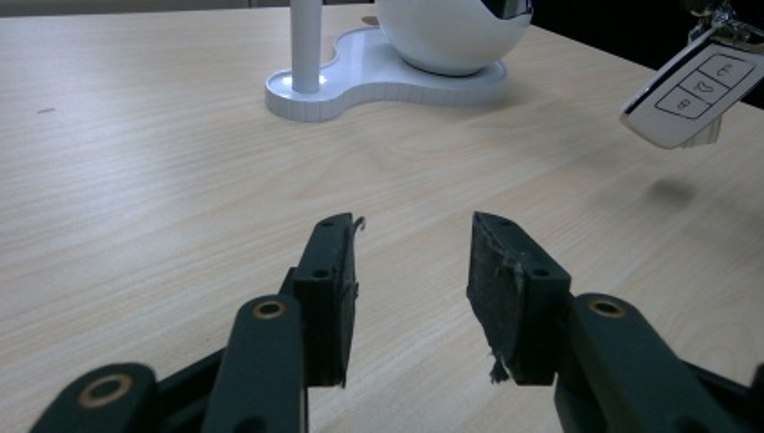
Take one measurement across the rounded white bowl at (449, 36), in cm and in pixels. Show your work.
Actual size ≈ 11.1 cm
Edge pixels: (386, 37), (521, 37)
Size in pixels = 521 - 386 = 135 px
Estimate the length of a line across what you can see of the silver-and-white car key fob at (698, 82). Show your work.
Actual size ≈ 4.1 cm
Edge pixels: (673, 58), (726, 110)
Size in pixels = √((726 - 673)² + (110 - 58)²) = 74 px
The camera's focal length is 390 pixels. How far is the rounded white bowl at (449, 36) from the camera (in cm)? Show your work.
Distance from the camera = focal length · actual size / size in pixels = 390 · 11.1 / 135 = 32.1 cm
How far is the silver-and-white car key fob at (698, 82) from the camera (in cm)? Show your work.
Distance from the camera = focal length · actual size / size in pixels = 390 · 4.1 / 74 = 21.6 cm
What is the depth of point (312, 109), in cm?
27.2
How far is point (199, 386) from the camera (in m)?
0.07
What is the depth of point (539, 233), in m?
0.22
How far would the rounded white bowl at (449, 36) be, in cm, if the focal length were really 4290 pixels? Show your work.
Distance from the camera = focal length · actual size / size in pixels = 4290 · 11.1 / 135 = 352.7 cm
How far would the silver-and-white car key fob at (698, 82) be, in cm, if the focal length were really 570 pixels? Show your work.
Distance from the camera = focal length · actual size / size in pixels = 570 · 4.1 / 74 = 31.6 cm
